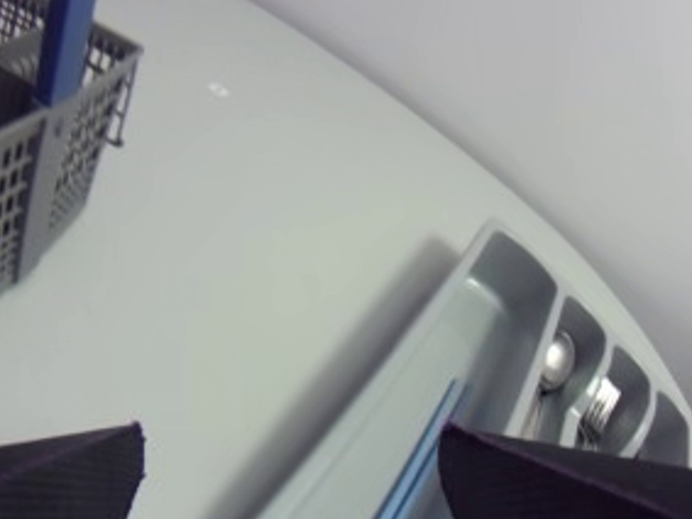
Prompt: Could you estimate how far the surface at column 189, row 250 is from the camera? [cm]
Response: 34.3 centimetres.

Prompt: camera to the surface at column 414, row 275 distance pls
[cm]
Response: 45.4 centimetres.

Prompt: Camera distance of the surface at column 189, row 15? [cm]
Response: 59.0 centimetres.

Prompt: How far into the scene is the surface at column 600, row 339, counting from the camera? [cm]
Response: 45.0 centimetres.

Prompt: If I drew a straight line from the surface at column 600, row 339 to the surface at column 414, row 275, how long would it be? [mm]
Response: 177 millimetres.

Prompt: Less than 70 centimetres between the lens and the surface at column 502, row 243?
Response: Yes.

